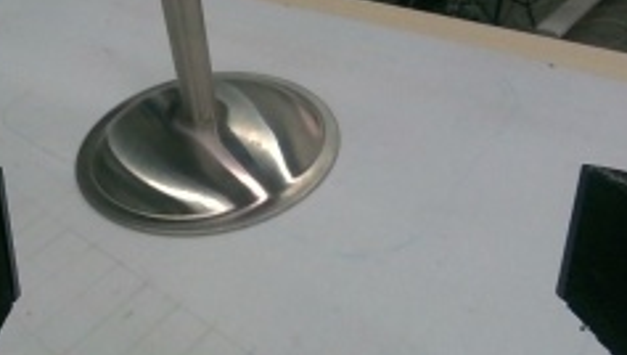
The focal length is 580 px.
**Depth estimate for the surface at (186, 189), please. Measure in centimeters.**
28.4 centimeters

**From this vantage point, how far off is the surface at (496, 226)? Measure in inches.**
10.5 inches

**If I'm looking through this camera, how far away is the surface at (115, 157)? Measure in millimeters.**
309 millimeters

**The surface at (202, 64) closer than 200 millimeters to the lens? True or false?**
false

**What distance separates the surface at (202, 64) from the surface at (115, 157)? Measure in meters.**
0.075 meters

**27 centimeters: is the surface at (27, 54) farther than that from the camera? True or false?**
true

